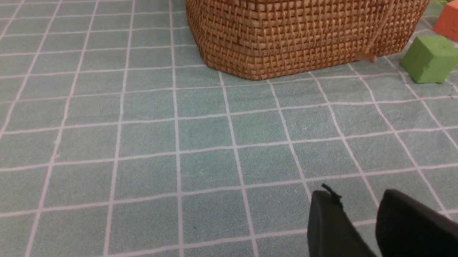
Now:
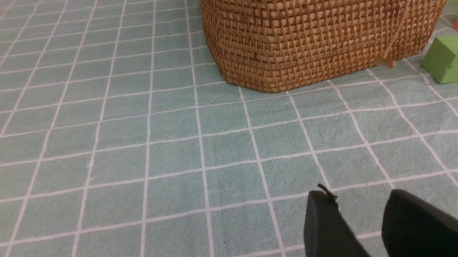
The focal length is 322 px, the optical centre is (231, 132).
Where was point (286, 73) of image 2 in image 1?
[268, 61]
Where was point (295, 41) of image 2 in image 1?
[279, 28]
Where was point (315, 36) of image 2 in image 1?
[300, 25]
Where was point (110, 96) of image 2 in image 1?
[82, 71]
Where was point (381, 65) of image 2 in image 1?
[362, 60]
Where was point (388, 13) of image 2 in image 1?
[373, 8]
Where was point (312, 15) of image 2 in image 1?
[298, 2]
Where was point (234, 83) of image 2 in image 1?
[214, 67]
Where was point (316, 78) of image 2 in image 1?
[298, 68]
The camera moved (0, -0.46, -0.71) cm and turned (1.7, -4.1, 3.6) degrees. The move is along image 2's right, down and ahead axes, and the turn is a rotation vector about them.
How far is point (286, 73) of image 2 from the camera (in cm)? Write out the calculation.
Match in image 1: (268, 61)
Lens distortion: small
Corrected for the turn = (268, 61) rotated by (-1.7, 4.1, -3.6) degrees = (287, 67)
Shift in y = 67 − 73 = -6 px, too small to triangulate
Estimated depth ≈ 32.9 cm
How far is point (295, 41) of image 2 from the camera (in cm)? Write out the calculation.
Match in image 1: (279, 28)
Lens distortion: small
Corrected for the turn = (279, 28) rotated by (-1.7, 4.1, -3.6) degrees = (296, 34)
Shift in y = 34 − 41 = -7 px, too small to triangulate
Estimated depth ≈ 30.7 cm
